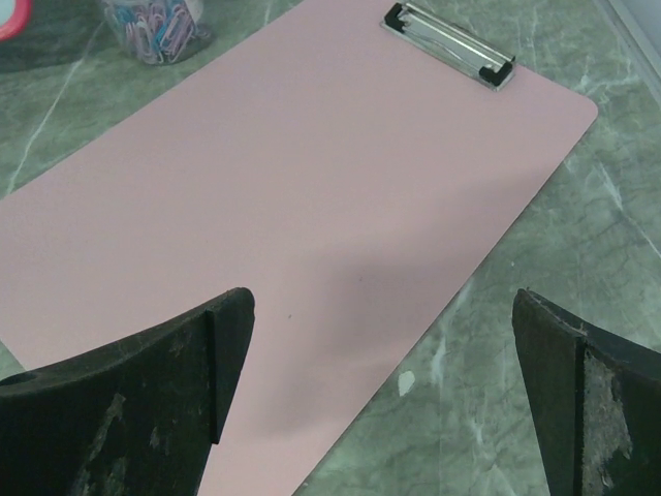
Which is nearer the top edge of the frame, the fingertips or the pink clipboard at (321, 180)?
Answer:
the pink clipboard at (321, 180)
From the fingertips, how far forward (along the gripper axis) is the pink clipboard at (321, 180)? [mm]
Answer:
106 mm
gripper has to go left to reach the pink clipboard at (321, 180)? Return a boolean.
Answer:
true
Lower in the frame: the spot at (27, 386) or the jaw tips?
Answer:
the spot at (27, 386)
